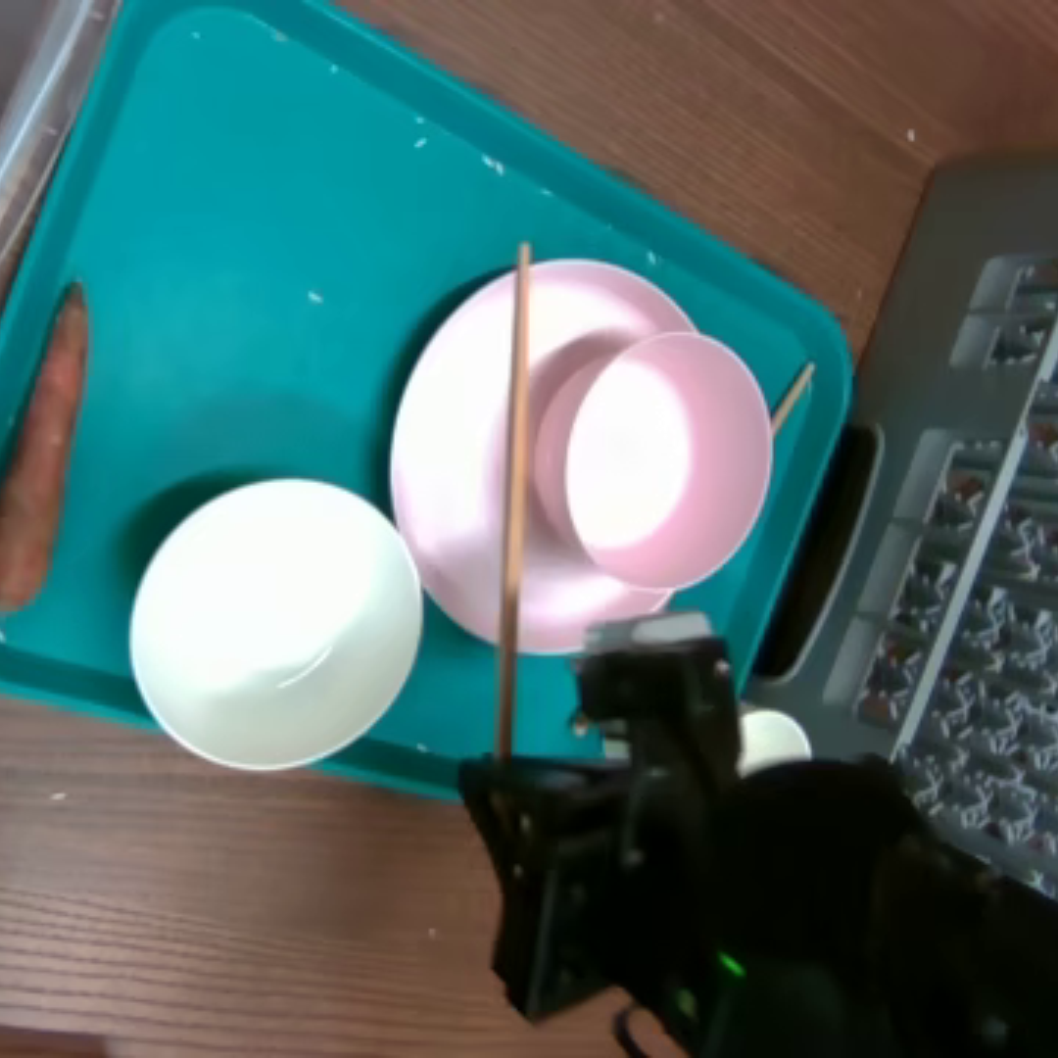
Quick check: how far is the white bowl at column 277, row 618 from the pinkish plate at column 603, row 310 (mm)?
Answer: 211
If I'm looking through this camera, how far away is the pinkish plate at column 603, row 310 (mm)?
Answer: 454
Depth estimate for the chopstick at column 518, row 342, please. Measure in mm.
Answer: 435
Grasp planning: width of the white bowl at column 277, row 618 (mm)?
Answer: 118
